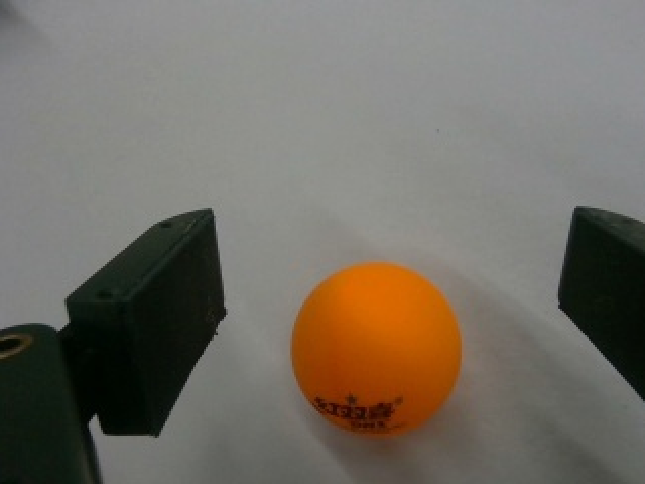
Looking at the ball, how wide is it (inches)? Just the number.
Answer: 1.4
From this vantage point, how far off is the ball (inches)? Just the number.
Answer: 3.5
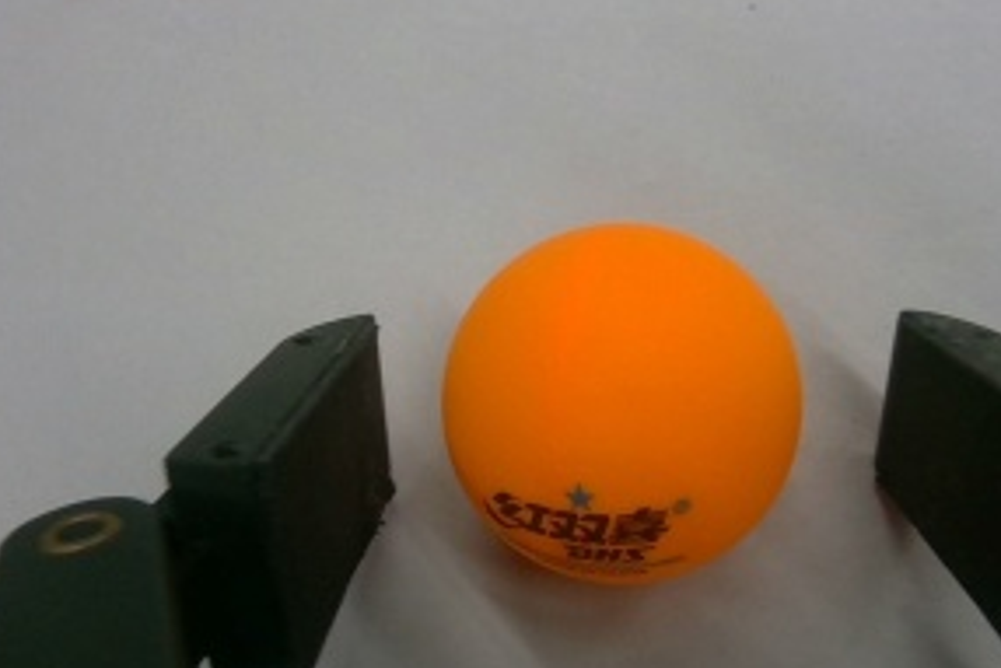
From this vantage point, how far off is the ball (inches)? Just the number.
Answer: 2.8
